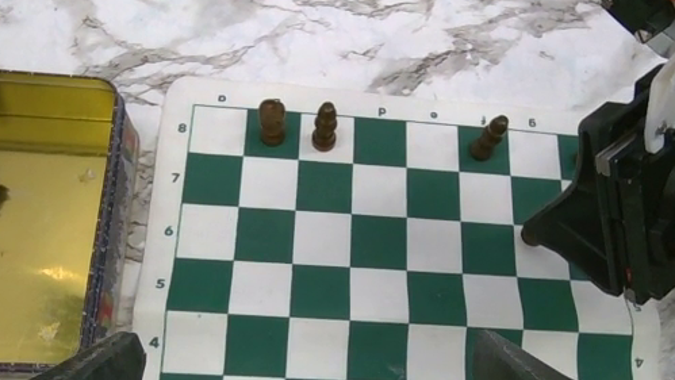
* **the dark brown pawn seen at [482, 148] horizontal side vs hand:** right
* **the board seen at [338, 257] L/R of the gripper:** right
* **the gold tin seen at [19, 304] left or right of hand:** left
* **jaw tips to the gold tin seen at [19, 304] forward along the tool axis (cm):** 12.9
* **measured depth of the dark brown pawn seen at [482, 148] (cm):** 39.9
